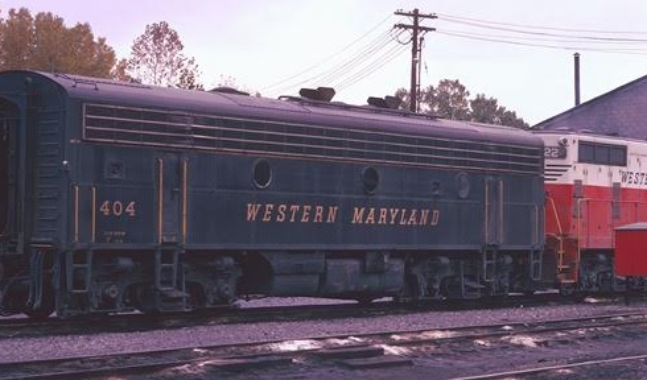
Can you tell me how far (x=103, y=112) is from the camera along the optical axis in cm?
1713

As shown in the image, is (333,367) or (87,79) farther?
(87,79)

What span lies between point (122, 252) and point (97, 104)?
2.35 meters

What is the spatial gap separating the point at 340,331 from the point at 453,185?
6.53 meters

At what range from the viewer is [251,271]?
1971 cm

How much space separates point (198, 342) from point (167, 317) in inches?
129

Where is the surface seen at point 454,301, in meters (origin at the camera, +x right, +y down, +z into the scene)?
(2.82, 2.40, 23.65)

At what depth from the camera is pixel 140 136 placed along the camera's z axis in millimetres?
17587

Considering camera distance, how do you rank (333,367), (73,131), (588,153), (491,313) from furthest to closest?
(588,153)
(491,313)
(73,131)
(333,367)

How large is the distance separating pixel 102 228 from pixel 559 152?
12979 millimetres

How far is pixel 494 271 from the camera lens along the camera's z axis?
24.0m

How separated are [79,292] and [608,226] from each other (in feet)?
48.6

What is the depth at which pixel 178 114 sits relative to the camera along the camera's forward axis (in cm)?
1807

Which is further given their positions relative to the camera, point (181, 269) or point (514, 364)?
point (181, 269)

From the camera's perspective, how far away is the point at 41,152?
17.2 metres

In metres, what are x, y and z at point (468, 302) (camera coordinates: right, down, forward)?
(3.08, 2.40, 23.44)

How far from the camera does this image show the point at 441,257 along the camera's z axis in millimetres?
22883

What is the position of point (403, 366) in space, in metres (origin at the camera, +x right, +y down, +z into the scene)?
(1.04, 2.28, 14.33)

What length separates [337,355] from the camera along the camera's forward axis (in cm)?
1445

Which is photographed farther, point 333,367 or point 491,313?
point 491,313

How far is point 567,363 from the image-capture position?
14.7m

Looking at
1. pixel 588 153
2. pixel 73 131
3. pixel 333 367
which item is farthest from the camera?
pixel 588 153

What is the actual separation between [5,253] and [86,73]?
2958 centimetres
